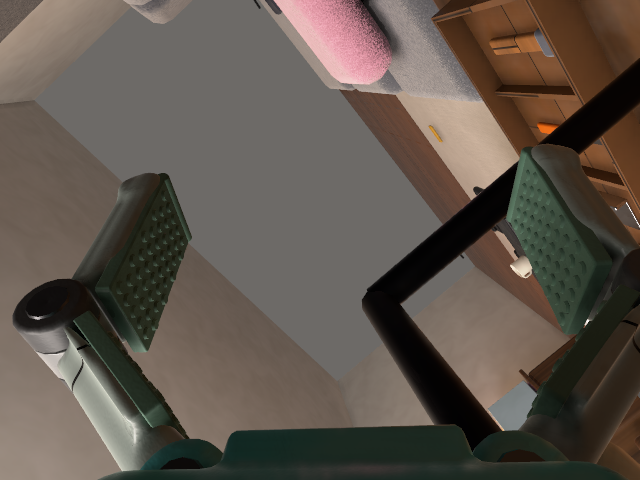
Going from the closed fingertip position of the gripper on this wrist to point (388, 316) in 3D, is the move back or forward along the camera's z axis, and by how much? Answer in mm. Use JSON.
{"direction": "forward", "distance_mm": 106}

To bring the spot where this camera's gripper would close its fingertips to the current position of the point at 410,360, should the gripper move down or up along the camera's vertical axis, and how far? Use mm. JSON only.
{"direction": "down", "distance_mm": 67}

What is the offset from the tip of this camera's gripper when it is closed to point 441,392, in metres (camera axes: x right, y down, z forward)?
(0.041, 0.073, 0.047)

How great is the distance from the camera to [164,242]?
0.13 meters

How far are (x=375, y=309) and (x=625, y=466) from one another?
162 millimetres

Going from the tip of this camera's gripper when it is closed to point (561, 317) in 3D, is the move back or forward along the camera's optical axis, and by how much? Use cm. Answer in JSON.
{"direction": "back", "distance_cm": 2.9}

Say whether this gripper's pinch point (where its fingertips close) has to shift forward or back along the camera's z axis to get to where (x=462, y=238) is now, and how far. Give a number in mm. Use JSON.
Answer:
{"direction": "forward", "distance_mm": 126}

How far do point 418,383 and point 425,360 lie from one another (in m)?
0.01

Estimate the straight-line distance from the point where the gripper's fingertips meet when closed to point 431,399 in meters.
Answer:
0.10

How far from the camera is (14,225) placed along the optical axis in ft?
11.67

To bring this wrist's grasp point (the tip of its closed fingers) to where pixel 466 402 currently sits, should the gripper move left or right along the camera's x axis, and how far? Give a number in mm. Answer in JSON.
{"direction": "right", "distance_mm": 48}

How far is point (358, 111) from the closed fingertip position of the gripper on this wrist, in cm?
640.8

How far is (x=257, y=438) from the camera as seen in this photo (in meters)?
0.06

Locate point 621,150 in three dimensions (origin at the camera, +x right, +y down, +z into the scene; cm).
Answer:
(26.2, -7.8, 40.4)

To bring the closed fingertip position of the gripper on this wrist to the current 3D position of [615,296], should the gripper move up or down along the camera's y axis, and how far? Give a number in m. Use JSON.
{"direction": "down", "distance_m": 0.024}

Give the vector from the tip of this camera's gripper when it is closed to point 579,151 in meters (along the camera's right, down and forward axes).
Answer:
(0.138, -0.036, 0.123)

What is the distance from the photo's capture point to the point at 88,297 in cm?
9.8

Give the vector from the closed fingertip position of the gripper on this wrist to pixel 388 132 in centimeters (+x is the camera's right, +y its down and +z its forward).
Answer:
(82.4, -129.0, 549.6)

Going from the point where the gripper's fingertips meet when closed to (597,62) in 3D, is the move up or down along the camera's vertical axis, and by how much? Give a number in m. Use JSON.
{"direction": "up", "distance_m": 0.129}
